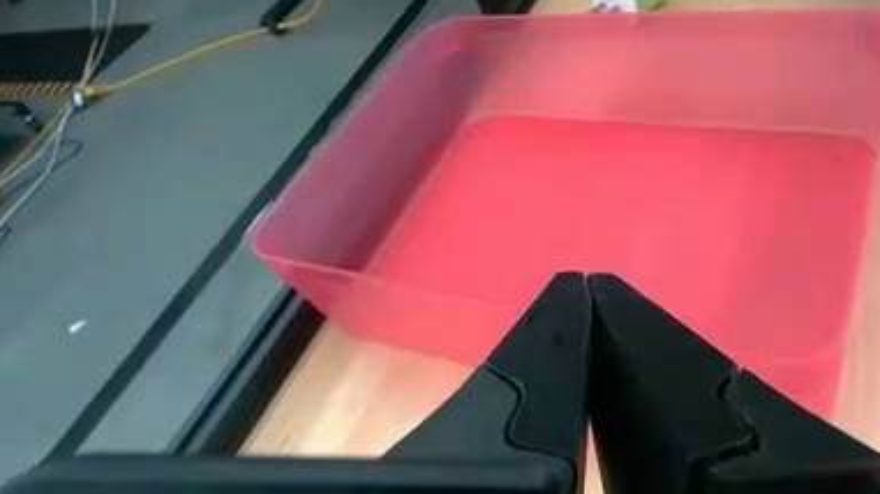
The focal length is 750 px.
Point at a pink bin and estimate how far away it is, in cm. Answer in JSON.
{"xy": [636, 146], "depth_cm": 40.6}
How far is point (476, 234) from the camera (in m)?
0.390
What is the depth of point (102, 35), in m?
3.152
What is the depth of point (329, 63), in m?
2.373
